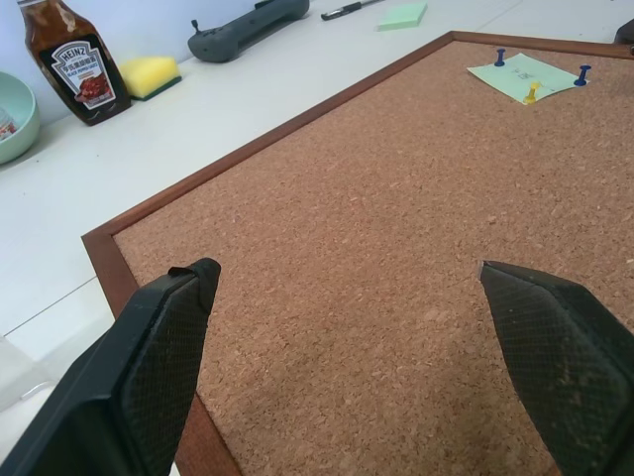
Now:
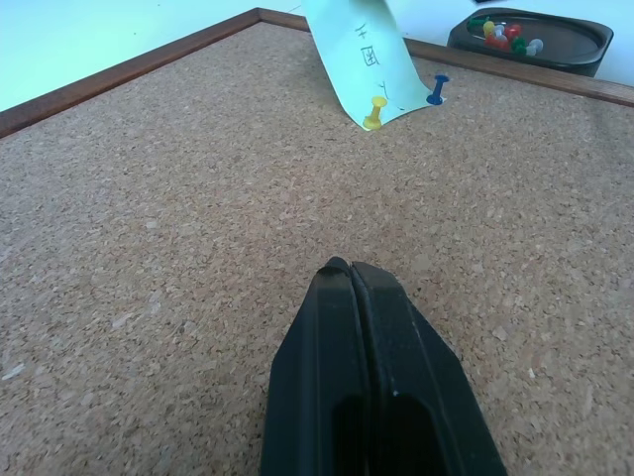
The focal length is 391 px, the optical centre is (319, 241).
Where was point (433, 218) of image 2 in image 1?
[560, 147]
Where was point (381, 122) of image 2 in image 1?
[536, 99]
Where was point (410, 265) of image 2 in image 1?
[540, 167]
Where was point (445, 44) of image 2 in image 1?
[611, 41]
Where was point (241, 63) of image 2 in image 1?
[441, 71]
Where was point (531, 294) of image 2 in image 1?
[612, 178]
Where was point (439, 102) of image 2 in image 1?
[583, 84]
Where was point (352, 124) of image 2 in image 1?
[515, 101]
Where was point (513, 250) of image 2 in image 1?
[609, 160]
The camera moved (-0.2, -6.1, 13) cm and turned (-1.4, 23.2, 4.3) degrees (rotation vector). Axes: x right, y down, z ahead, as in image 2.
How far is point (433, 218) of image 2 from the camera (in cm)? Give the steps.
Same point in image 1: (560, 147)
Lens distortion: small
With the camera's turn undone = (560, 147) rotated by (1.4, -23.2, -4.3) degrees = (371, 140)
Disparity in y = 140 - 218 = -78 px
Pixels from centre = 140 - 241 = -101 px
Depth = (focal length * move down - pixels from centre * move ahead) / disparity = (391 * (-6.1) - (-101) * 13) / (-78) = (-2385.1 - (-1313)) / (-78) = -1072.1 / (-78) = 13.7 cm
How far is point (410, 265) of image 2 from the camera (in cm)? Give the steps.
Same point in image 1: (540, 167)
Lens distortion: small
With the camera's turn undone = (540, 167) rotated by (1.4, -23.2, -4.3) degrees = (357, 158)
Disparity in y = 158 - 265 = -107 px
Pixels from centre = 158 - 241 = -83 px
Depth = (focal length * move down - pixels from centre * move ahead) / disparity = (391 * (-6.1) - (-83) * 13) / (-107) = (-2385.1 - (-1079)) / (-107) = -1306.1 / (-107) = 12.2 cm
